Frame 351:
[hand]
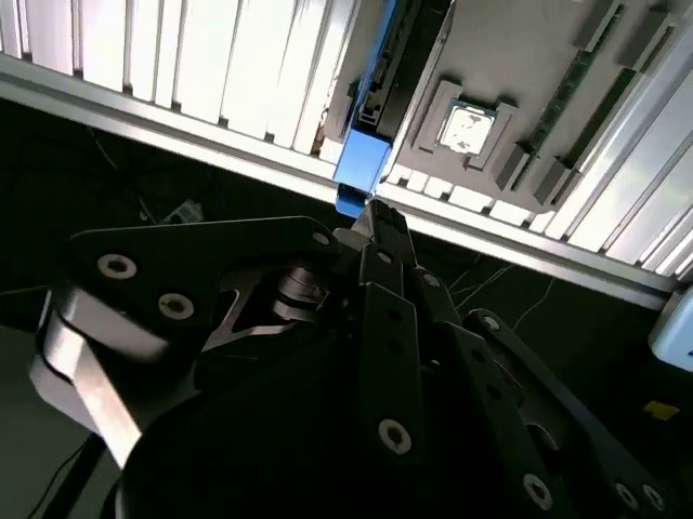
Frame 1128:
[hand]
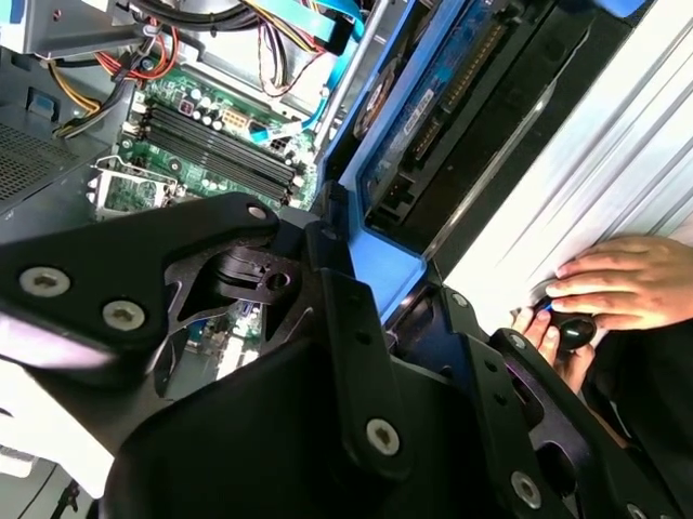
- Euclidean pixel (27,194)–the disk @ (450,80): 29.5 centimeters
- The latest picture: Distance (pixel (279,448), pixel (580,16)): 12.3 centimeters
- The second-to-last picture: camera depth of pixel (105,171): 129.4 centimeters
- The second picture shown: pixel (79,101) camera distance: 30.9 centimeters
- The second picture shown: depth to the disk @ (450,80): 12.0 centimeters
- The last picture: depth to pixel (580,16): 10.8 centimeters
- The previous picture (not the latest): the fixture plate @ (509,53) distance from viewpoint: 30.5 centimeters
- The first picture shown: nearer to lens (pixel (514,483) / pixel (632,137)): Pixel (514,483)
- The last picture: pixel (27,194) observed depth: 28.5 centimeters
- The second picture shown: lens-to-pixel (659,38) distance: 34.3 centimeters
